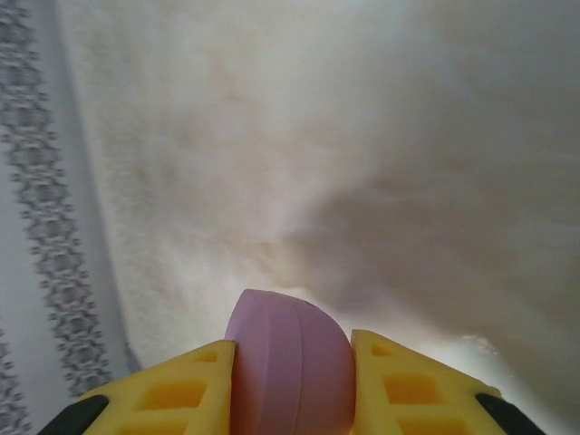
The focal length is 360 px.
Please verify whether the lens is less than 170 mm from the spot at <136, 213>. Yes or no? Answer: no
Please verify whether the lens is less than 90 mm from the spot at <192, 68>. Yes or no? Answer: no
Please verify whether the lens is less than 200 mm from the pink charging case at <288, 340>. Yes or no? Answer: yes
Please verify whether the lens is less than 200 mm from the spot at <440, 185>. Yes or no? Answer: yes
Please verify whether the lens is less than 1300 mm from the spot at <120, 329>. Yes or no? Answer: yes
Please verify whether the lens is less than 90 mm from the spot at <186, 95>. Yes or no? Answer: no
